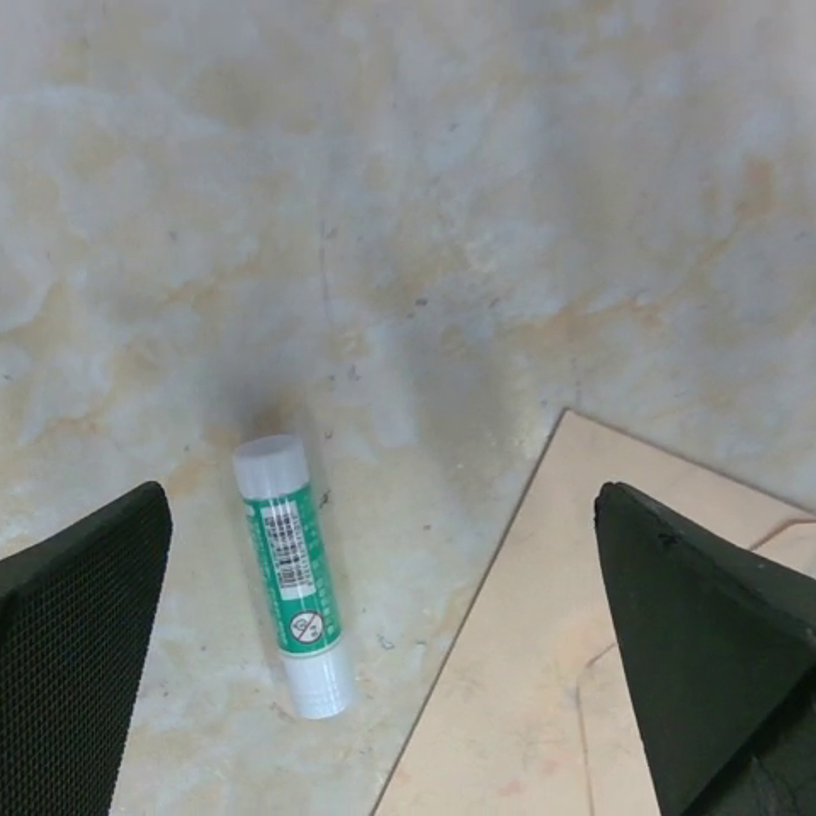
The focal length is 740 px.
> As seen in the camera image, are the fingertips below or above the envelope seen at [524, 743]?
Above
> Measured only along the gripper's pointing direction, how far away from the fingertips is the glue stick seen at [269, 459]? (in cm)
Roughly 3.5cm
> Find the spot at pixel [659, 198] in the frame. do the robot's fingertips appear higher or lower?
Lower
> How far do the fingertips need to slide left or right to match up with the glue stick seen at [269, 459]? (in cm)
Left: 3.1cm
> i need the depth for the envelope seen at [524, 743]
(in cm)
Roughly 25.2cm
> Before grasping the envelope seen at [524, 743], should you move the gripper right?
Yes
